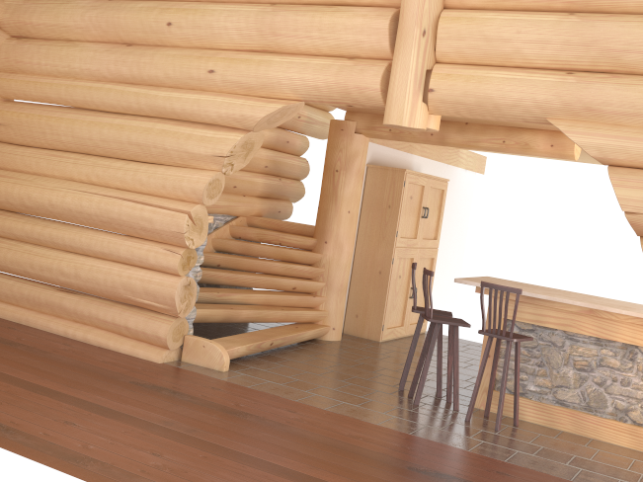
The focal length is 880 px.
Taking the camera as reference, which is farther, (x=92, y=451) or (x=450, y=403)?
(x=450, y=403)

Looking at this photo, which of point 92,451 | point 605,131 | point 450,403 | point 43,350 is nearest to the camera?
point 92,451

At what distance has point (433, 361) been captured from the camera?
11.4m

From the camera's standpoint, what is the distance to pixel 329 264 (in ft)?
38.2

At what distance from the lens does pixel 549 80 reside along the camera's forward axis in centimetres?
712

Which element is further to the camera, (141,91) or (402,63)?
(141,91)

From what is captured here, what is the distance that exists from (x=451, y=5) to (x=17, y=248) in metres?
5.46

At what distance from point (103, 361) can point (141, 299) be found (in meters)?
0.76

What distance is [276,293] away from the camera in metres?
11.1

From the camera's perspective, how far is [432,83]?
24.7 ft

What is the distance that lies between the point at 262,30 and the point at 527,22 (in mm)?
2538

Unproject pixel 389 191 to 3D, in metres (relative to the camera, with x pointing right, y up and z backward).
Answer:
(0.94, 0.69, -12.19)

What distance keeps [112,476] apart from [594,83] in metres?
4.62

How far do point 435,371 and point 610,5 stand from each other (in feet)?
16.7

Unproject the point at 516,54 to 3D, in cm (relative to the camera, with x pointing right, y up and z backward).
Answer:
(161, 154, -727)

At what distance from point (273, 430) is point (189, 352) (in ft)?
7.11

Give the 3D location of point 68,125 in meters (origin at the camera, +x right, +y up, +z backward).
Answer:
(-2.78, 1.26, -9.43)

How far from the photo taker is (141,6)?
9002mm

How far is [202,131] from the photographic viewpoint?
28.7 feet

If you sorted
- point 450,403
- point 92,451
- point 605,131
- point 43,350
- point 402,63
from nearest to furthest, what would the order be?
point 92,451, point 605,131, point 402,63, point 43,350, point 450,403

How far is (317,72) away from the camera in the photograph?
803 centimetres

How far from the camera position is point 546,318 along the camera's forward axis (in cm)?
875

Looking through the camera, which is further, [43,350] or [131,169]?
[131,169]
